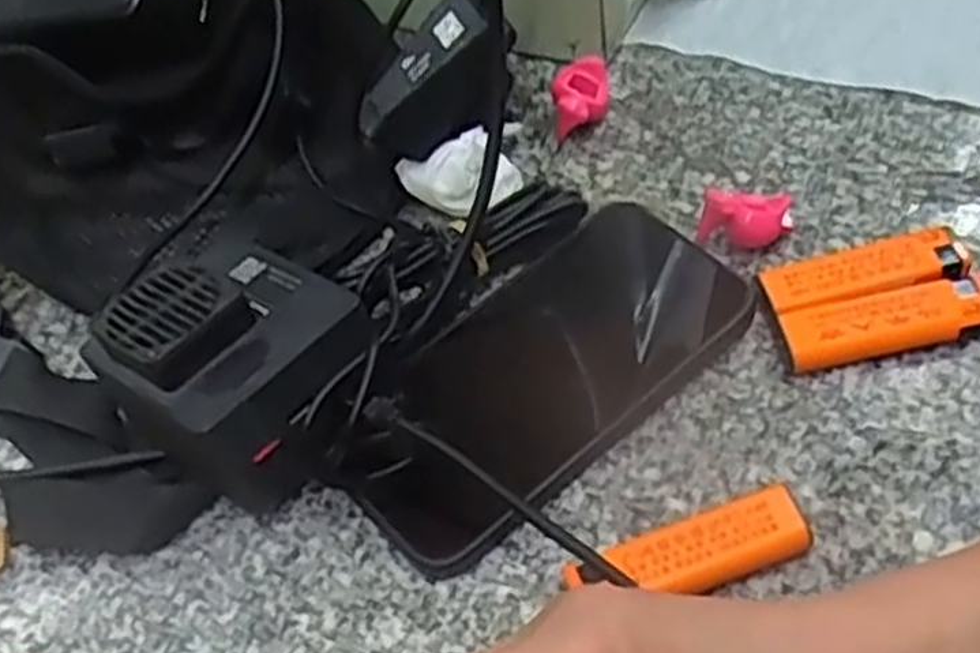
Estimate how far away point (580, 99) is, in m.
0.457
